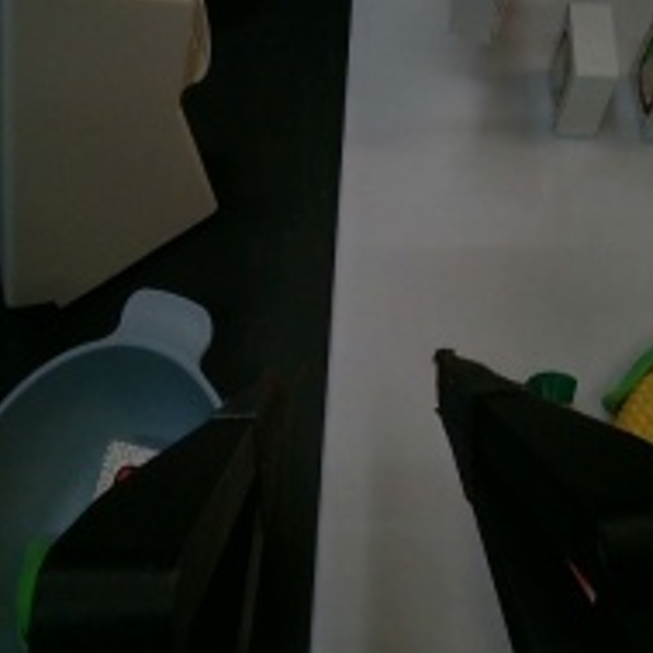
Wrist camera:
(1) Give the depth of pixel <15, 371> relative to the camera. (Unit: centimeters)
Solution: 26.2 centimeters
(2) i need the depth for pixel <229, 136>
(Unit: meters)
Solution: 0.287 meters
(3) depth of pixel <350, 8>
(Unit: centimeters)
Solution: 30.3 centimeters
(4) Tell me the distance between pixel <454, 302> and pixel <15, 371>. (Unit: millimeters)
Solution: 208 millimeters
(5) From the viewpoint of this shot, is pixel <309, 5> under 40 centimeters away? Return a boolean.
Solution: true
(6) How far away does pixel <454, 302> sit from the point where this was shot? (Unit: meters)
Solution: 0.246 meters
